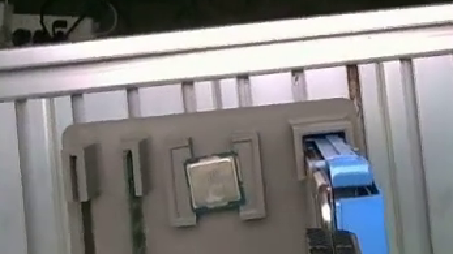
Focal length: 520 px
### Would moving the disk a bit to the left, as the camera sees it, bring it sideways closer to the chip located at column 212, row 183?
yes

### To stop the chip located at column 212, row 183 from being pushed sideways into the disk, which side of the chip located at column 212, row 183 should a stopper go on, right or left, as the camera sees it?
right

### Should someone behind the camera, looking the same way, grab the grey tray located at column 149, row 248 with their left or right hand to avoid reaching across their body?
left

